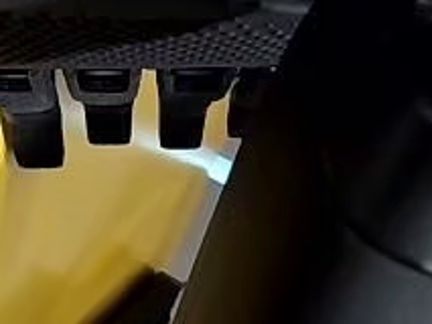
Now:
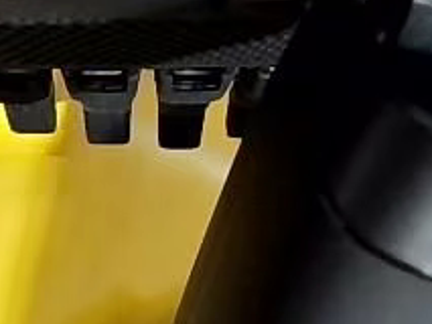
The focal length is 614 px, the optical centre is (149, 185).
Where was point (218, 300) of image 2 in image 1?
on the gripper
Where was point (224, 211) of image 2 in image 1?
on the gripper
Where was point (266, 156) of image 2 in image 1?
on the gripper
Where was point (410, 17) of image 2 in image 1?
on the gripper
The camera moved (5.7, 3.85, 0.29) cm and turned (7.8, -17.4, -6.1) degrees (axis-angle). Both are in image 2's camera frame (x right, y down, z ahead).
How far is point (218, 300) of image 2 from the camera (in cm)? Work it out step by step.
In image 1: it moves with the camera, so can't triangulate
Depth by eye ≈ 7.0 cm
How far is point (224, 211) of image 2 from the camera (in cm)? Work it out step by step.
In image 1: it moves with the camera, so can't triangulate
Depth by eye ≈ 7.1 cm
